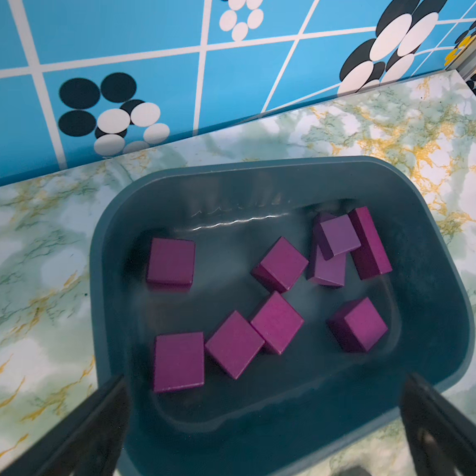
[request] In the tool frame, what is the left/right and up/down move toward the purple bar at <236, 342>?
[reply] The gripper should go 1.5 cm left and 5.6 cm down.
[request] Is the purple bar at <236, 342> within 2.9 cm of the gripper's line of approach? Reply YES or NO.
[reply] NO.
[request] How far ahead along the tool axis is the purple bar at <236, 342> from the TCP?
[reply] 7.0 cm or so.
